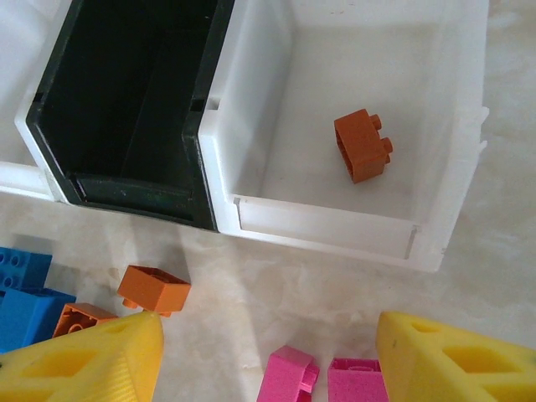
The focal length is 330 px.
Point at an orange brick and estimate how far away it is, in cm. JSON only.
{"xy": [153, 289], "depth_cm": 19.9}
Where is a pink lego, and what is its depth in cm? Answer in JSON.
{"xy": [291, 374], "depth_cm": 16.6}
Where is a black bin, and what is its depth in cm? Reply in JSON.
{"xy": [115, 113], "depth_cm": 25.0}
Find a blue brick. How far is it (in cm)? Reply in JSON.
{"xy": [23, 268], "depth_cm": 24.8}
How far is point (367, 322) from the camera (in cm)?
19.1
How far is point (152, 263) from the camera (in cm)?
24.1
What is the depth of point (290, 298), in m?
0.207
